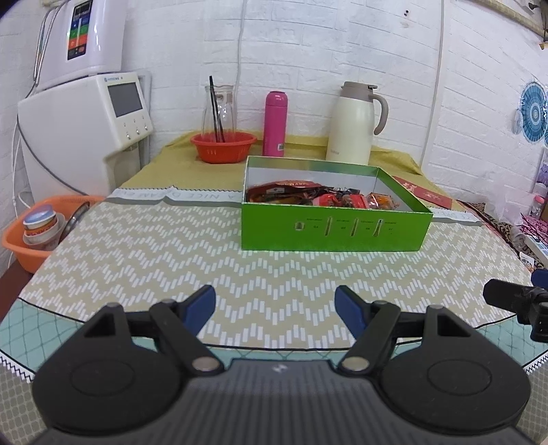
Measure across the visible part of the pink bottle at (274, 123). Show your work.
True size: about 6.4 cm
Edge pixels: (263, 123), (286, 124)
Size in pixels = sqrt((286 - 263)^2 + (124 - 123)^2) = 23 px
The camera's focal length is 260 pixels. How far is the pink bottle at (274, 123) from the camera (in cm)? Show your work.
Depth = focal length * true size / size in pixels = 260 * 6.4 / 23 = 72.3 cm
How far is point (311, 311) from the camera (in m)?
0.259
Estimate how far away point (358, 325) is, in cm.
10.5
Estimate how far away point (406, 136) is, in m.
0.785
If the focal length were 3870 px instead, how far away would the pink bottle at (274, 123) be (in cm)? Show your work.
Depth = focal length * true size / size in pixels = 3870 * 6.4 / 23 = 1076.9 cm
